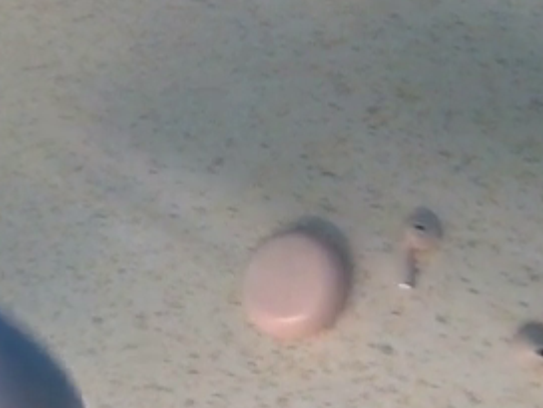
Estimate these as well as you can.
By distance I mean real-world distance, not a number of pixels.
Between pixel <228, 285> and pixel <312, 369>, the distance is 61mm.
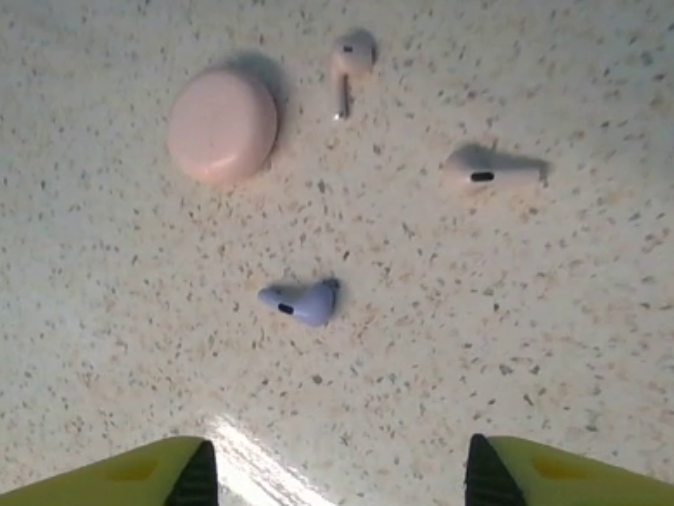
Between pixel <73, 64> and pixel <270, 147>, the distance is 134mm.
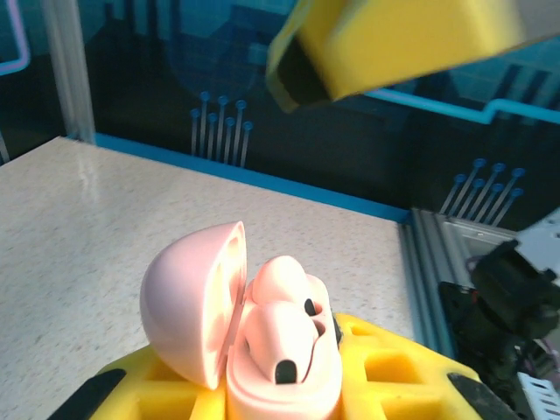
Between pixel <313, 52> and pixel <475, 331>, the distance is 428mm.
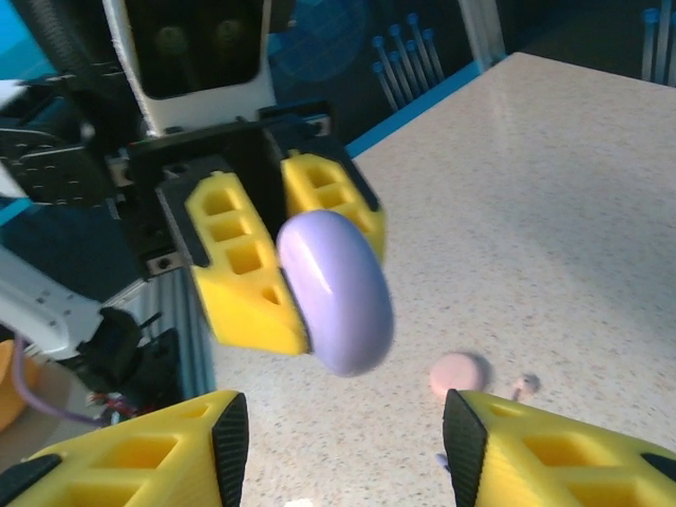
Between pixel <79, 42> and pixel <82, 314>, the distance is 388mm.
